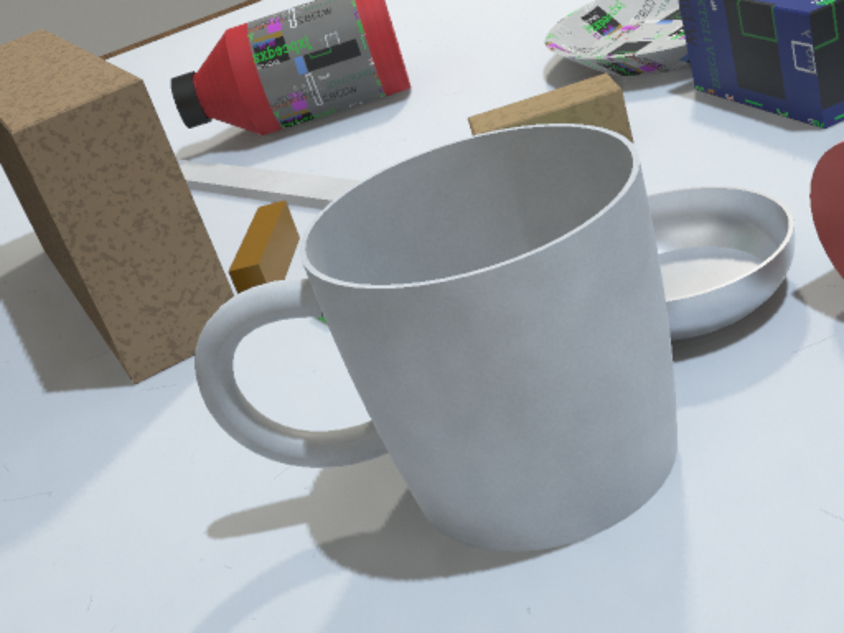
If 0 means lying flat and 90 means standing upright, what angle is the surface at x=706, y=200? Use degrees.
about 85 degrees
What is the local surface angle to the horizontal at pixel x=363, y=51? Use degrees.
about 83 degrees
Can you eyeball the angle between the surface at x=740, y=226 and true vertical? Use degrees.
about 32 degrees
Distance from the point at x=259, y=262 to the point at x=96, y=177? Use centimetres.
about 7.4cm
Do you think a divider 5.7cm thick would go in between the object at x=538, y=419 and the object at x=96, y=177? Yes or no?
yes
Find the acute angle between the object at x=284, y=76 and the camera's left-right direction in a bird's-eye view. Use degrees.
about 5 degrees
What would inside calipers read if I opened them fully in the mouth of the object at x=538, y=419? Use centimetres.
about 8.1cm
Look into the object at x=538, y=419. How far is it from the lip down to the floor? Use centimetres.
about 7.7cm
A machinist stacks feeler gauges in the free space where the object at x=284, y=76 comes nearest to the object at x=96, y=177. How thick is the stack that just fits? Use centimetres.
about 6.3cm
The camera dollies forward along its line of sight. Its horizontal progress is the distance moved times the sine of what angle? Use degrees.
about 63 degrees
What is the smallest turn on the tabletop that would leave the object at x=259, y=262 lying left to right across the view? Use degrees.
about 86 degrees
